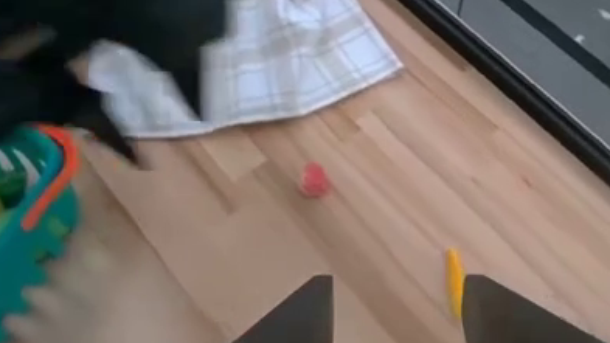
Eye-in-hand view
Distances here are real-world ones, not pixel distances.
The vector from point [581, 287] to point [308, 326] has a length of 17.8 in.
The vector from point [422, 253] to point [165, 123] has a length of 11.2 in.
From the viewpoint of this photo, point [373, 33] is 22.8 in away.
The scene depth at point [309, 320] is 3.1 in.
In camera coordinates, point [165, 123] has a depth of 20.6 in.
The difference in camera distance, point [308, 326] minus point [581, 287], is -14.3 in.
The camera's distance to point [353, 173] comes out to 19.7 in.
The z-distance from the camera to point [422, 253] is 18.1 in.
